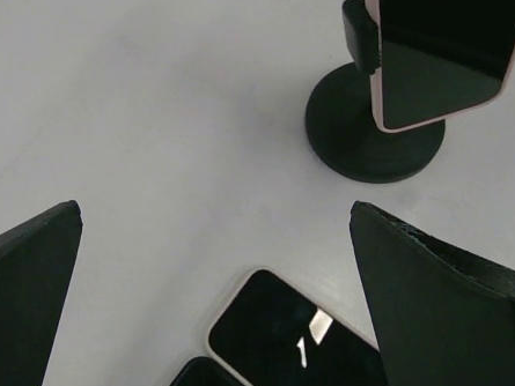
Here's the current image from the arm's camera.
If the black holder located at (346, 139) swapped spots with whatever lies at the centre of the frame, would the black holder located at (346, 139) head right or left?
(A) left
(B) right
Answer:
(A) left
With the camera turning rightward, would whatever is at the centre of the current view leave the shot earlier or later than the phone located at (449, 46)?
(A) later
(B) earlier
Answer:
(B) earlier
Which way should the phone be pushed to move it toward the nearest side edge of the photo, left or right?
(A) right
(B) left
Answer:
(A) right
